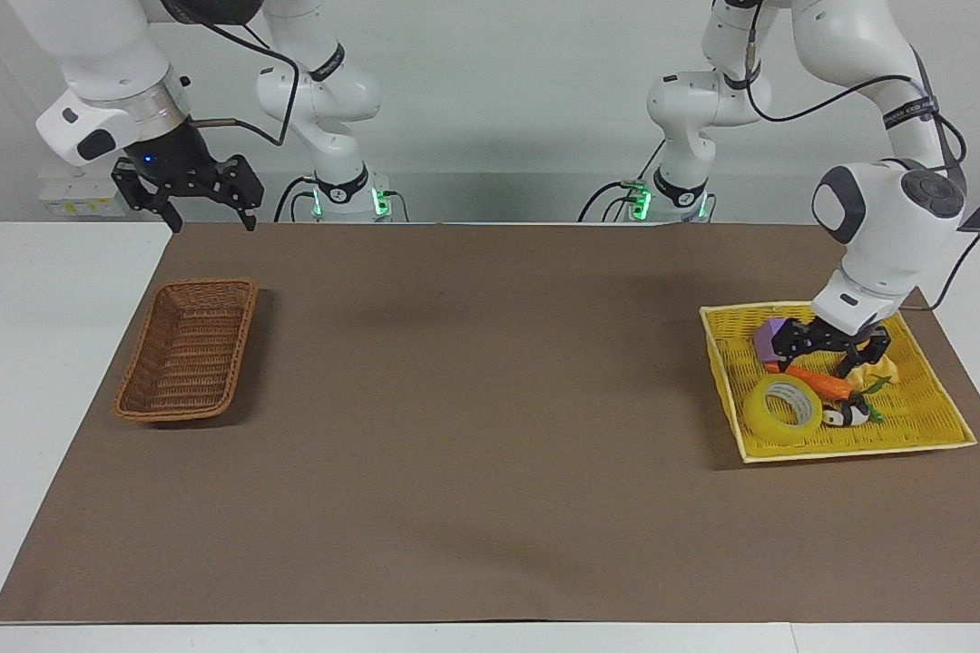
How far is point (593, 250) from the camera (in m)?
1.21
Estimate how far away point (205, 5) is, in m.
0.51
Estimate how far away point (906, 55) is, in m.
0.72
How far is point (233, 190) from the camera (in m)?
0.66
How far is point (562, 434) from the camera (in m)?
0.95
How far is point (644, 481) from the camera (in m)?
0.90
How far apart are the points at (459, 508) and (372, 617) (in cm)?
19.2
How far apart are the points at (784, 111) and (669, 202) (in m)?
0.73
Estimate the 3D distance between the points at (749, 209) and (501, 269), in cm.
131.4
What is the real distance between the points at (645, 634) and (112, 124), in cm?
86.7
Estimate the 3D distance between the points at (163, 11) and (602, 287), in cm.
84.4
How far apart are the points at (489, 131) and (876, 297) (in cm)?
132.4
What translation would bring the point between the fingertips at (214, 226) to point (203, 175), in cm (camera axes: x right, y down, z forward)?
3.3, -4.0, -8.9
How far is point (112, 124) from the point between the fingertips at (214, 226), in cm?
20.3
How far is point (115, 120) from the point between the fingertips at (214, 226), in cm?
20.5
